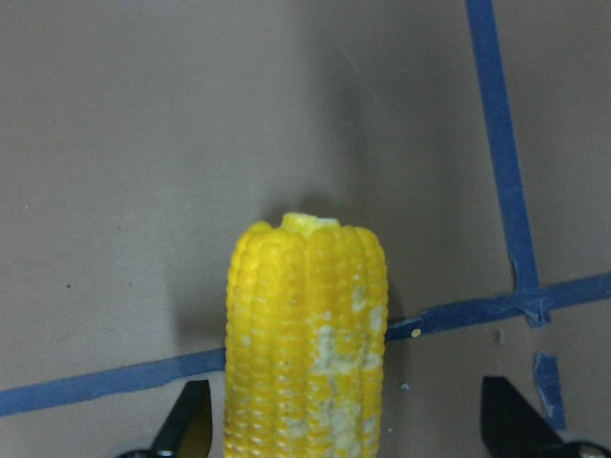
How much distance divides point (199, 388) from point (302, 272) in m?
0.050

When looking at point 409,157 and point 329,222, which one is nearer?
point 329,222

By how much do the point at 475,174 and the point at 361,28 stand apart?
0.071 meters

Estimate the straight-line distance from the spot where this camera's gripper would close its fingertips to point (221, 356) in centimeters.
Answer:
4.9

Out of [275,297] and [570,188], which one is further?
[570,188]

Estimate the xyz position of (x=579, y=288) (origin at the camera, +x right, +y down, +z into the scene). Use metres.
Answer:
(0.107, 0.024, 0.174)

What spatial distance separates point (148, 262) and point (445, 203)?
11.7cm

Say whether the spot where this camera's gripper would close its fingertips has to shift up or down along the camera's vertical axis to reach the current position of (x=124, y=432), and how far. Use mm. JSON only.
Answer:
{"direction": "down", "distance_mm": 22}

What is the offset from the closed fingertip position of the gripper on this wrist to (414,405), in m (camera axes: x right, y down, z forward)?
(0.030, 0.012, 0.015)

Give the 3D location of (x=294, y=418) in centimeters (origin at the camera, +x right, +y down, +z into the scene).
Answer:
(-0.4, 5.6, 13.0)

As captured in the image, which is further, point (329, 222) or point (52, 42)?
point (52, 42)

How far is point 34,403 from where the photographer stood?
0.173m

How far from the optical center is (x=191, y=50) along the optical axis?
0.545ft

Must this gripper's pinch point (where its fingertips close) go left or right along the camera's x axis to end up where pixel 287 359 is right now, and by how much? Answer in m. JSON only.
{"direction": "left", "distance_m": 0.018}

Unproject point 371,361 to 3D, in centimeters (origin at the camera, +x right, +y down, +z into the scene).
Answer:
(1.9, 4.1, 13.5)

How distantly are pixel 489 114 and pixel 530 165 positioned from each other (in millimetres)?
26

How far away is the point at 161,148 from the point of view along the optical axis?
6.62 inches

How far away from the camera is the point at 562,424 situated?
0.582 feet

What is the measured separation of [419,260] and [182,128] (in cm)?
10.4

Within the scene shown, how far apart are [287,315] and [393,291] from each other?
5.9 cm

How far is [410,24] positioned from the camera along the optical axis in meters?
0.167

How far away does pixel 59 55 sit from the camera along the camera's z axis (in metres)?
0.165

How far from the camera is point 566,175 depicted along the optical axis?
0.172 m

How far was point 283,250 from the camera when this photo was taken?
5.13 inches

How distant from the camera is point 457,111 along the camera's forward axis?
170 mm
